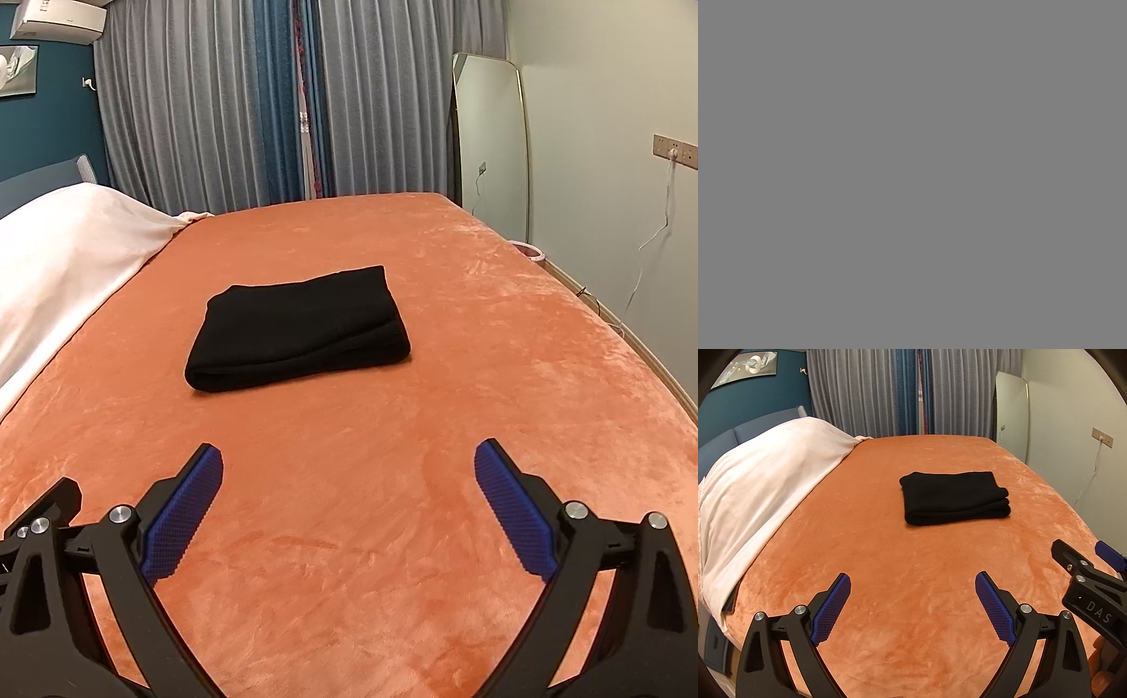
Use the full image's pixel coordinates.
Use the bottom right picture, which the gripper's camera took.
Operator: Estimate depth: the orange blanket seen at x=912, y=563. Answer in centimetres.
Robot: 37
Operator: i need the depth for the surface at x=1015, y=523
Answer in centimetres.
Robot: 44
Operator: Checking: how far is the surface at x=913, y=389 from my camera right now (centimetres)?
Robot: 148
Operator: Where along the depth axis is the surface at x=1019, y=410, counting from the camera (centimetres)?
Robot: 155
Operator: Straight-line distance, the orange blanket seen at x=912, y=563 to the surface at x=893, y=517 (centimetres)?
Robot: 20
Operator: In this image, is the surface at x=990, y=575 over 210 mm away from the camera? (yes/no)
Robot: Yes.
